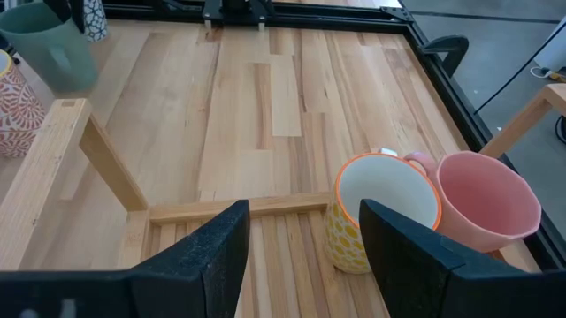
the green mug at (48, 41) relative to gripper = Left by 30.6 cm; up by 7.2 cm; forward by 29.7 cm.
the yellow-patterned mug at (378, 177) from gripper fingertips = 17.0 cm.
the pink mug at (490, 202) lateral side vs the fingertips = Right.
remaining stroke from the fingertips to the pink mug at (490, 202) = 15.4 cm.
